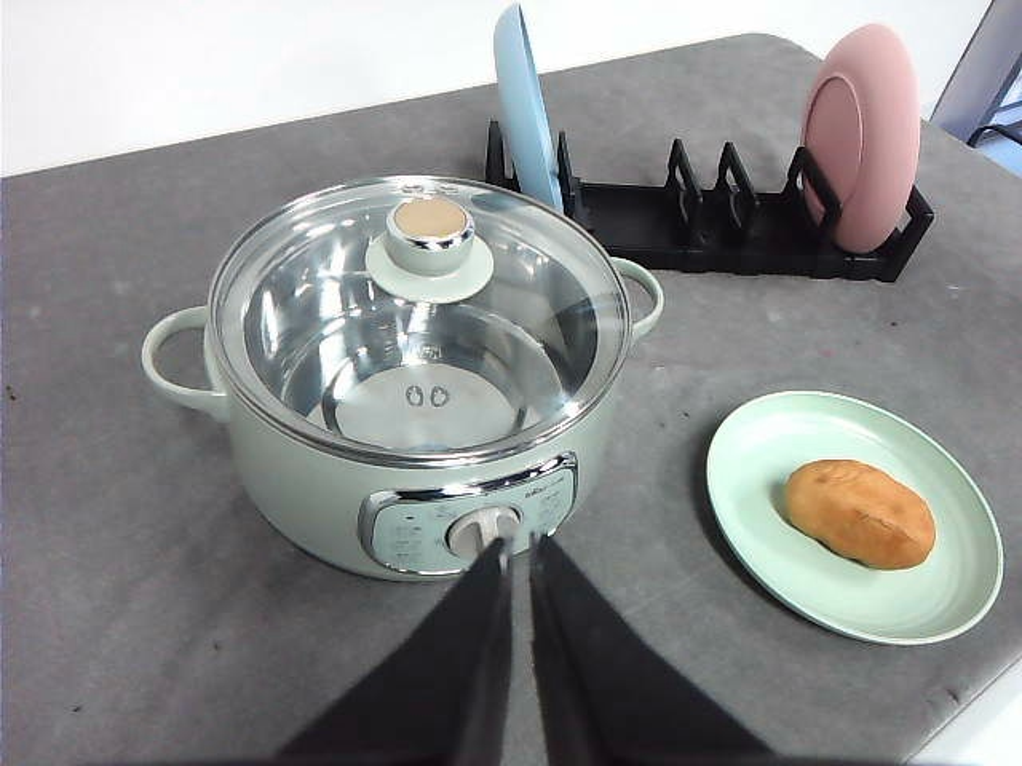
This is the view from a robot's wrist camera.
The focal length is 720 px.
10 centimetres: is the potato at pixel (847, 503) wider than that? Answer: no
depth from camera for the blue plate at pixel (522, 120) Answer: 55.6 centimetres
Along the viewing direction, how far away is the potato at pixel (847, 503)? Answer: 47.2 centimetres
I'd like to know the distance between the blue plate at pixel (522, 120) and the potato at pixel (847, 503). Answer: 36.0 centimetres
